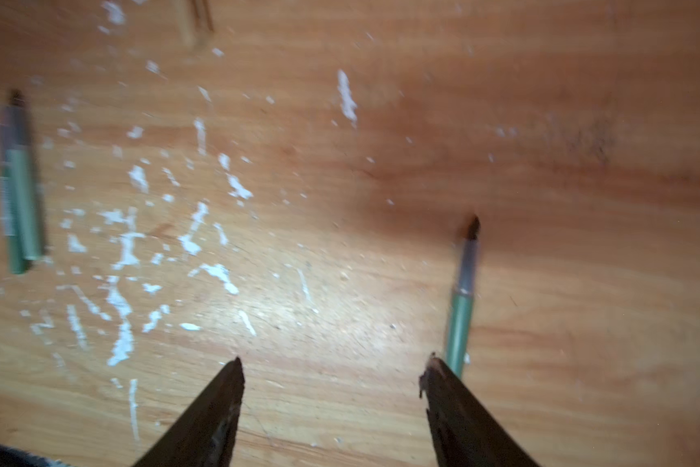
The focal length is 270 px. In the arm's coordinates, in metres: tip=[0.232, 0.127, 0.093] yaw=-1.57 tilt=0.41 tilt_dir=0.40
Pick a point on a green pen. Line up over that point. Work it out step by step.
Green pen: at (19, 157)
Where the gripper would land: (358, 289)
Error right in the picture ≈ -0.262 m
Error up in the picture ≈ 0.081 m
Picture right, in the arm's axes = (cos(yaw), sin(yaw)) = (cos(-1.57), sin(-1.57)) = (0.001, -1.000)
Picture up, in the arm's axes = (-sin(yaw), cos(yaw)) = (1.000, 0.001)
Move = error right × picture right + error up × picture up = -0.262 × (0.001, -1.000) + 0.081 × (1.000, 0.001) = (0.081, 0.262) m
Target = tip + move = (0.232, 0.127) + (0.081, 0.262) = (0.313, 0.389) m
Distance to move = √(0.081² + 0.262²) = 0.274 m
Lined up already (within 0.02 m)? 0.274 ≥ 0.02, so no
